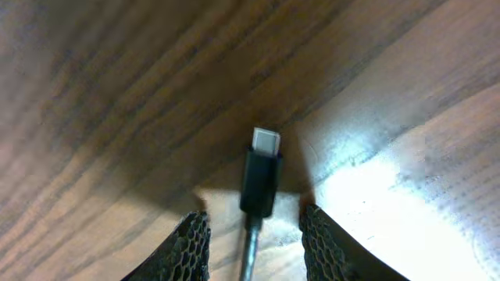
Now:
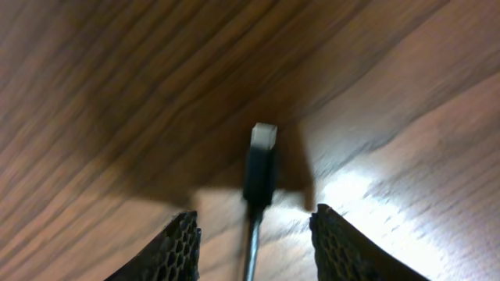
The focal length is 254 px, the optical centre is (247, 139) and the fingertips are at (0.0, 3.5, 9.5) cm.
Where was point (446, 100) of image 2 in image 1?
[436, 114]
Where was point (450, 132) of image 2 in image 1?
[438, 148]
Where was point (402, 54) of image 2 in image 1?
[388, 62]
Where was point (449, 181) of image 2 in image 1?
[438, 196]
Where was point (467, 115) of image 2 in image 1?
[458, 130]
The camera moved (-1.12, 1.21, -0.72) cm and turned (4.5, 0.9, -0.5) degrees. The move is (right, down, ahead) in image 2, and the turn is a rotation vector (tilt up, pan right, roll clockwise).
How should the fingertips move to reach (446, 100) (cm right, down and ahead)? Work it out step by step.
In image 1: (436, 114)
Lens distortion: small
With the camera's turn undone = (436, 114) rotated by (-4.5, -0.9, 0.5) degrees = (429, 136)
Shift in y = 136 − 100 = 36 px
Pixels from centre = 136 − 139 = -3 px
Depth = (focal length × move down − pixels from centre × move ahead) / shift = (254 × 1.21 − (-3) × (-0.72)) / 36 = (307.34 − 2.16) / 36 = 305.18 / 36 = 8.5 cm
Right of the camera = (x − centre x) × depth / focal length = (446 − 247) × 8.5 / 254 = 6.7 cm
Down from the camera = (y − centre y) × depth / focal length = (100 − 139) × 8.5 / 254 = -1.3 cm
From the fingertips = (right, down, depth) − fingertips = (6.7, -1.3, 8.5) − (0.0, 3.5, 9.5) = (6.7, -4.8, -1.0) cm
Would closing now pinch that exact spot? no
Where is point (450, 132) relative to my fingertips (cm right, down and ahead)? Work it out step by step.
In image 1: (438, 148)
Lens distortion: small
With the camera's turn undone = (438, 148) rotated by (-4.5, -0.9, 0.5) degrees = (433, 169)
Shift in y = 169 − 132 = 37 px
Pixels from centre = 169 − 139 = 30 px
Depth = (focal length × move down − pixels from centre × move ahead) / shift = (254 × 1.21 − 30 × (-0.72)) / 37 = (307.34 − (-21.6)) / 37 = 328.94 / 37 = 8.9 cm
Right of the camera = (x − centre x) × depth / focal length = (450 − 247) × 8.9 / 254 = 7.1 cm
Down from the camera = (y − centre y) × depth / focal length = (132 − 139) × 8.9 / 254 = -0.2 cm
From the fingertips = (right, down, depth) − fingertips = (7.1, -0.2, 8.9) − (0.0, 3.5, 9.5) = (7.1, -3.7, -0.6) cm
Would closing now pinch that exact spot? no
